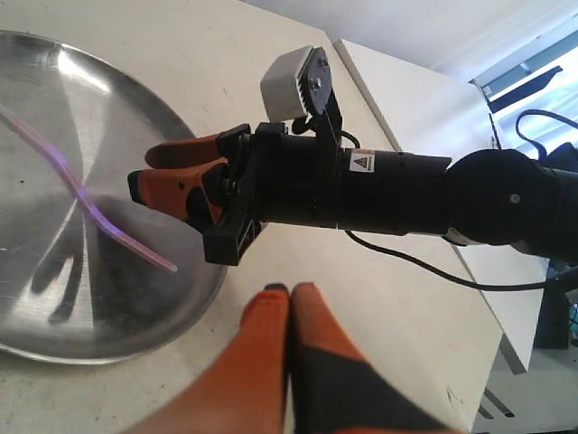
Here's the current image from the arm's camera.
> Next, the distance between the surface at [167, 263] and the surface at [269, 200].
Approx. 125 millimeters
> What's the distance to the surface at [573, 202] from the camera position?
Approx. 252 millimeters
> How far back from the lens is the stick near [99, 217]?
Approx. 333 millimeters
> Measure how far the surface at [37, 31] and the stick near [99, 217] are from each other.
Approx. 173 millimeters
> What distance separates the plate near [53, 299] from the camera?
Approx. 283 millimeters
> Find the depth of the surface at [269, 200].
Approx. 276 millimeters
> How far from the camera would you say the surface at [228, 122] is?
Approx. 512 millimeters
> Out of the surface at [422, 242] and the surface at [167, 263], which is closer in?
The surface at [167, 263]
